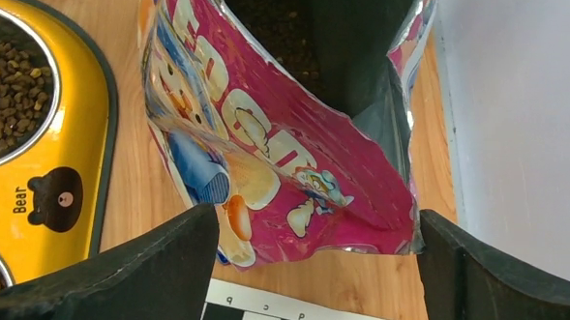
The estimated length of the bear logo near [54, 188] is 5cm.
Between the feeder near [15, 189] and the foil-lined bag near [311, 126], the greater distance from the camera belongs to the feeder.
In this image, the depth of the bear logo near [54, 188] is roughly 32cm.
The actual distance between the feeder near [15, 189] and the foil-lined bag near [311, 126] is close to 29cm.
